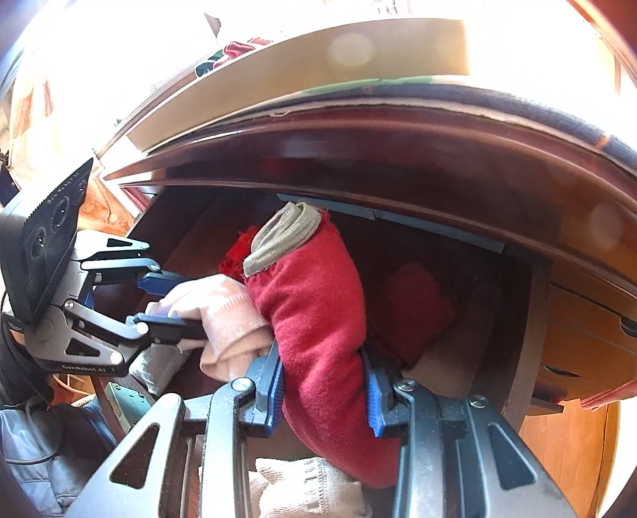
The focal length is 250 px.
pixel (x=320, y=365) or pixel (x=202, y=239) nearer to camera pixel (x=320, y=365)
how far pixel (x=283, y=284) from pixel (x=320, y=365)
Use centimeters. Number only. 3.4
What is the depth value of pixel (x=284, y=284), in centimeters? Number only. 9.4
